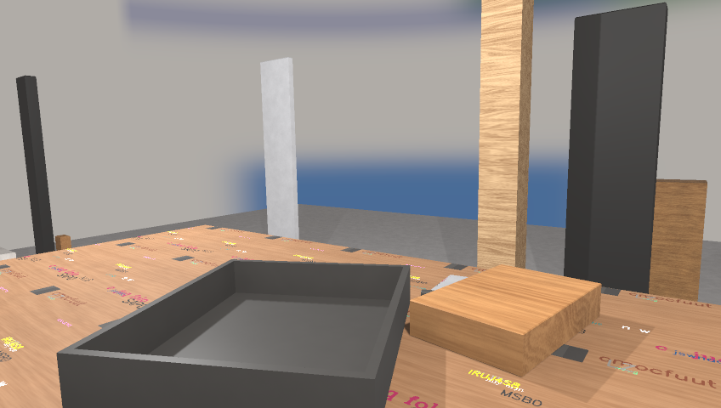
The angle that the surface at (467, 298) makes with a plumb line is 90°.
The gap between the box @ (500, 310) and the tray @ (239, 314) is 7 mm.
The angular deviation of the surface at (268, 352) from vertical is 90°.
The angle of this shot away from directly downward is 82°.
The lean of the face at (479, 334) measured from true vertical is 0°.
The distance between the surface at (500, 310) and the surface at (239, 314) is 277 mm.
